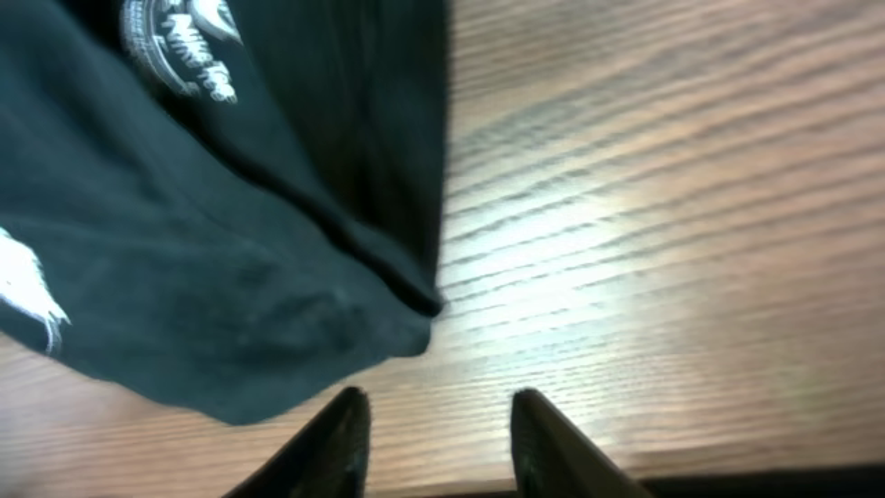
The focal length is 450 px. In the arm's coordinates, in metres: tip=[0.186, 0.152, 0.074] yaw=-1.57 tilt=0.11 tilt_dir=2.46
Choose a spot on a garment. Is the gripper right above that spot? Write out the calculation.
Garment: at (219, 209)
Where the gripper would land: (456, 229)
Error right in the picture ≈ -0.072 m
Error up in the picture ≈ 0.018 m
Picture right, in the arm's axes = (cos(yaw), sin(yaw)) = (cos(-1.57), sin(-1.57)) = (0.001, -1.000)
Picture up, in the arm's axes = (-sin(yaw), cos(yaw)) = (1.000, 0.001)
Move = error right × picture right + error up × picture up = -0.072 × (0.001, -1.000) + 0.018 × (1.000, 0.001) = (0.018, 0.072) m
Target = tip + move = (0.186, 0.152) + (0.018, 0.072) = (0.204, 0.224) m
Length of the move = √(0.018² + 0.072²) = 0.074 m
Lined up (within 0.02 m)? 0.074 ≥ 0.02, so no
